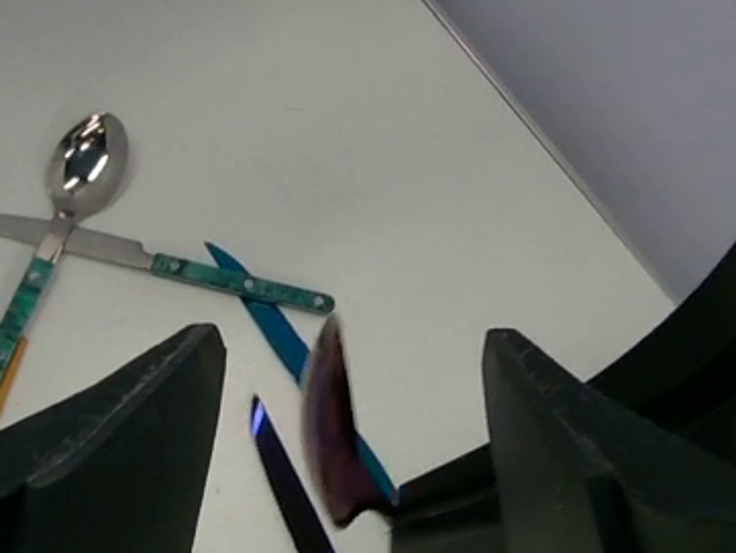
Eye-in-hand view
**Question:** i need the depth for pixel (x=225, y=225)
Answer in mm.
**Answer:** 507 millimetres

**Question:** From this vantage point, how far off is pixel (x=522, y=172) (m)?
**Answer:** 0.639 metres

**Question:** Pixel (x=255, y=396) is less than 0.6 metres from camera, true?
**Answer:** yes

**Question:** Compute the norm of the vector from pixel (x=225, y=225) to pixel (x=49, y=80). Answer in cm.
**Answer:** 14.0 centimetres

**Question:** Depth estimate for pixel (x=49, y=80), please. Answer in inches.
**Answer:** 19.3 inches

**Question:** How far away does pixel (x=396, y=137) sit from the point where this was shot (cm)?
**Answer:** 59.5 centimetres

